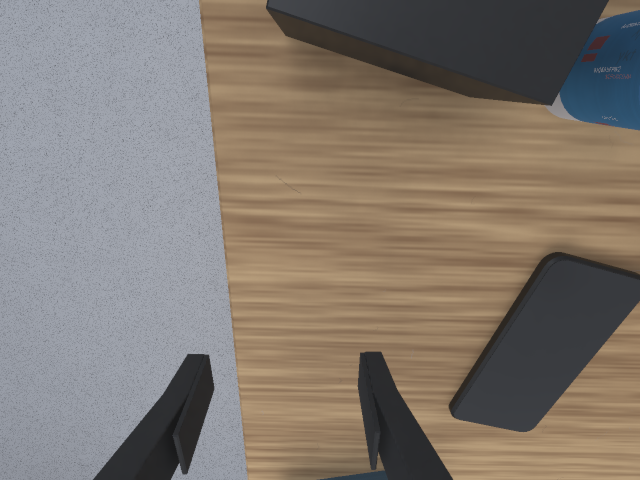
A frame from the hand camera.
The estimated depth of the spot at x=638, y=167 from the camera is 18.0 cm.
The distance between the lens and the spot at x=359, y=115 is 16.9 cm.
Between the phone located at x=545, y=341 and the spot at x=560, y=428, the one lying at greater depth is the spot at x=560, y=428.
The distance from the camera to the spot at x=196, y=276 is 92.7 cm.
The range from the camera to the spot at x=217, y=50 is 15.6 cm.
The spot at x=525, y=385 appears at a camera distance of 23.8 cm.
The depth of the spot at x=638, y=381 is 24.8 cm.
